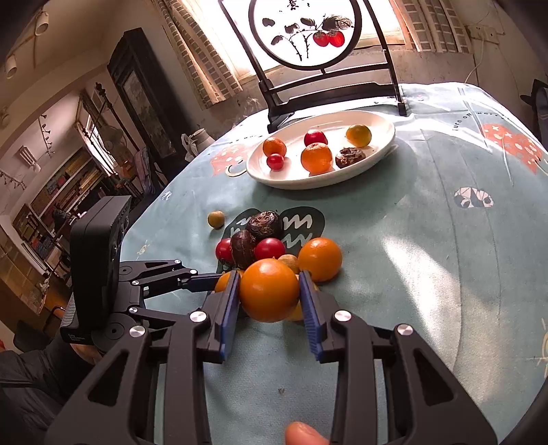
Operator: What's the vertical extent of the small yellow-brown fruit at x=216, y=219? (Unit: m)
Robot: 0.023 m
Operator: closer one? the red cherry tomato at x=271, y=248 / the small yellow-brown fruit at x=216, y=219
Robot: The red cherry tomato
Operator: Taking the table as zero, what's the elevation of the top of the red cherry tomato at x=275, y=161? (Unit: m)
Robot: 0.032 m
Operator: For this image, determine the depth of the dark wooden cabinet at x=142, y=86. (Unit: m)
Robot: 1.159 m
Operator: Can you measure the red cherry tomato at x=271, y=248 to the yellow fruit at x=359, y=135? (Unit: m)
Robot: 0.217 m
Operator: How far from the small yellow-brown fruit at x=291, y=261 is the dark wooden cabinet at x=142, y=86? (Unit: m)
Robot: 1.793 m
